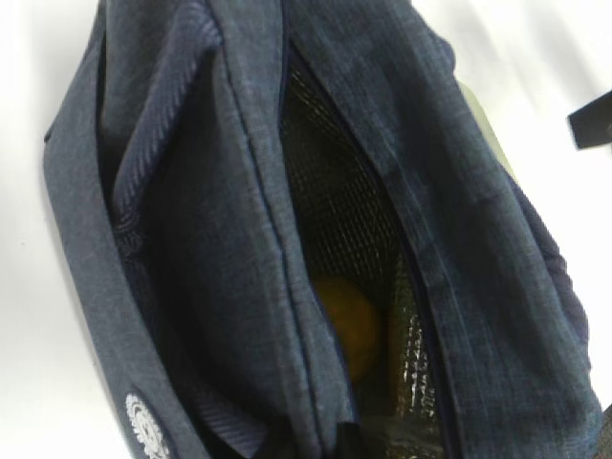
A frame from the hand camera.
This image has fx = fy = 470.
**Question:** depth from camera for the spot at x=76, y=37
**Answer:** I'd say 31.1 cm.

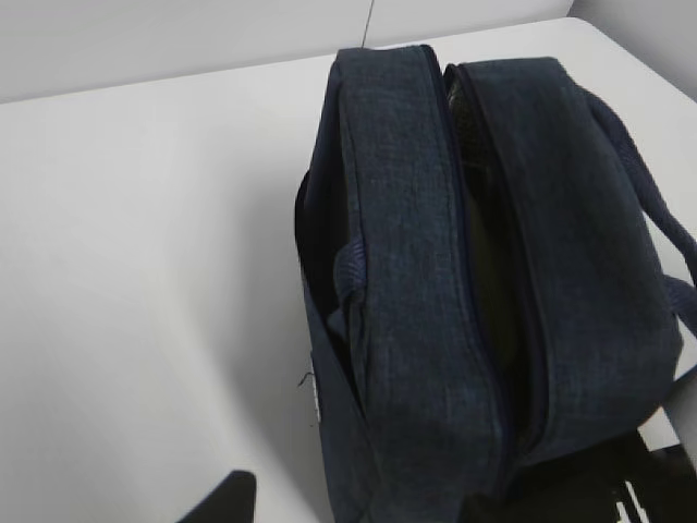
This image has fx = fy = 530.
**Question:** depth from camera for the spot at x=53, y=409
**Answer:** I'd say 32.9 cm.

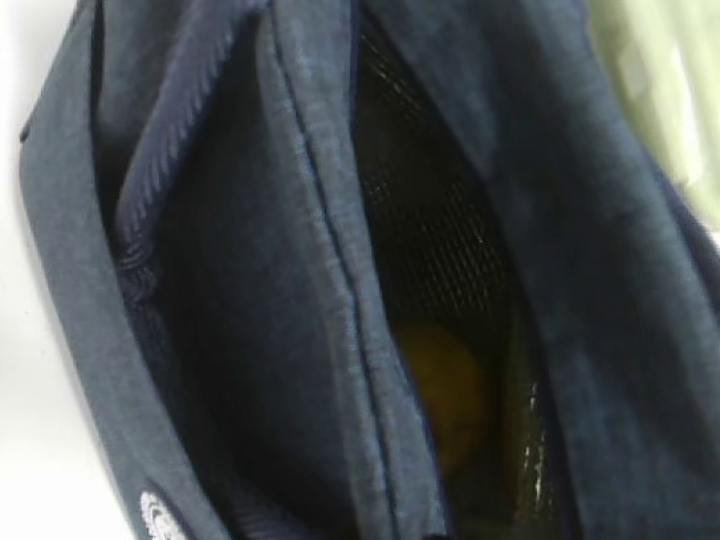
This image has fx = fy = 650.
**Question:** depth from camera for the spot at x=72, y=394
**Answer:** I'd say 28.5 cm.

